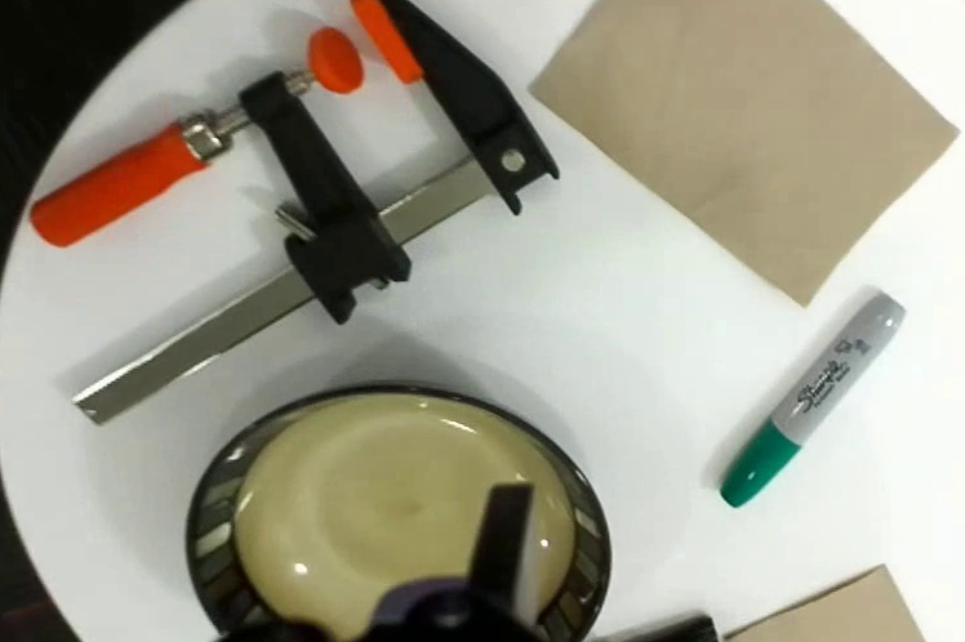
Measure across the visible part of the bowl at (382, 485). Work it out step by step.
True size ≈ 19.0 cm
Opposite edges: (192, 506), (604, 521)
Size in the image = √((604 - 192)² + (521 - 506)²) = 412 px
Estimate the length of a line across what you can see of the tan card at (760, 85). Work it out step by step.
True size ≈ 10.6 cm
Opposite edges: (667, 202), (826, 4)
Size in the image = √((826 - 667)² + (202 - 4)²) = 254 px
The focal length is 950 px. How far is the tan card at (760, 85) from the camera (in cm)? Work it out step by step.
Depth = focal length · true size / size in the image = 950 · 10.6 / 254 = 39.6 cm
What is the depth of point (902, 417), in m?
0.506
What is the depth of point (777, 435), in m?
0.483
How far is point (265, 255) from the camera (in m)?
0.436
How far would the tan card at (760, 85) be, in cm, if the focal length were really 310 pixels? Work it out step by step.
Depth = focal length · true size / size in the image = 310 · 10.6 / 254 = 12.9 cm
